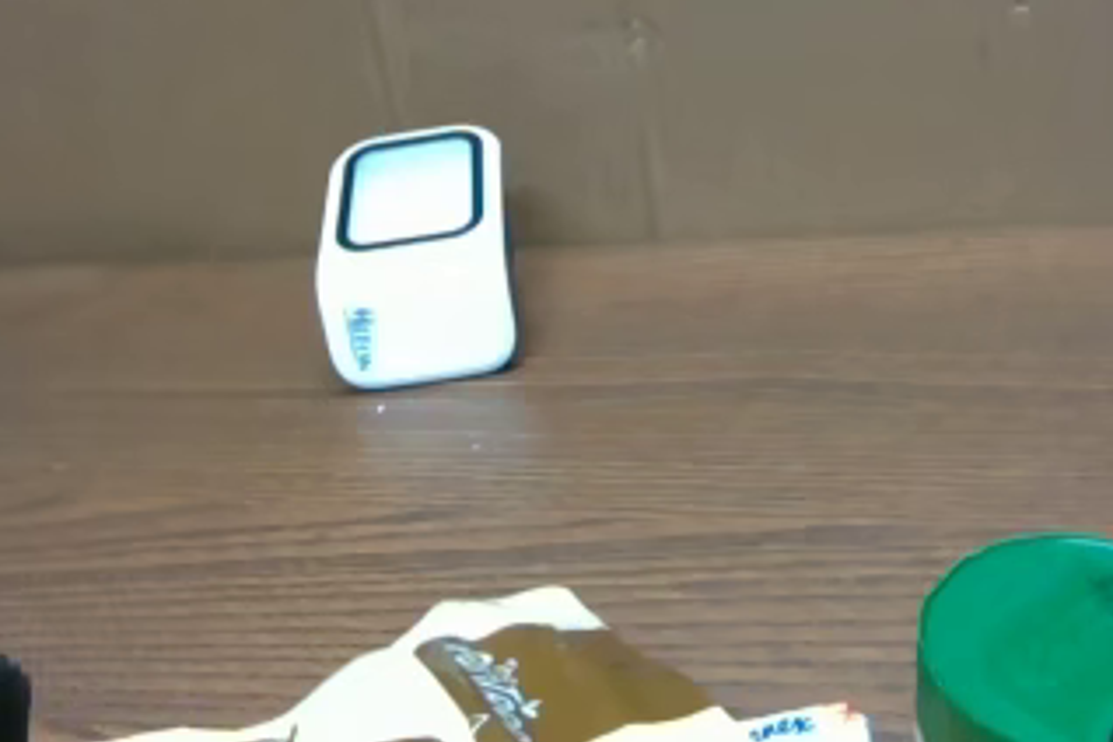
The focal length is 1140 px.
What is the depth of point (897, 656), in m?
0.338
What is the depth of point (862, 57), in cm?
57.7
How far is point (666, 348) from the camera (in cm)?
53.6
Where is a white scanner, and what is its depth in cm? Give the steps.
Pixel: (414, 253)
Edge pixels: (316, 267), (508, 248)
Span in the image = sqrt((508 - 316)**2 + (267 - 248)**2) = 193 px
Actual span ~ 9.0 cm
Depth = focal length * actual span / span in the image = 1140 * 9.0 / 193 = 53.2 cm
